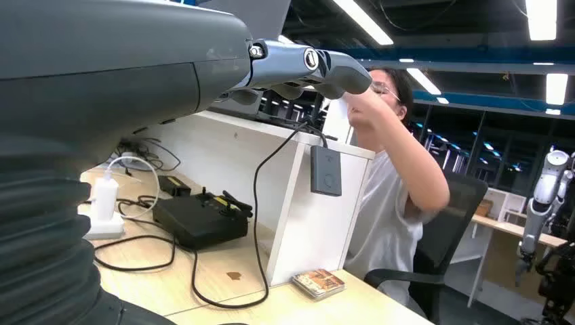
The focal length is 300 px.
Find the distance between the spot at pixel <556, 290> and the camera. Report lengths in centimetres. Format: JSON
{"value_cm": 115.2}

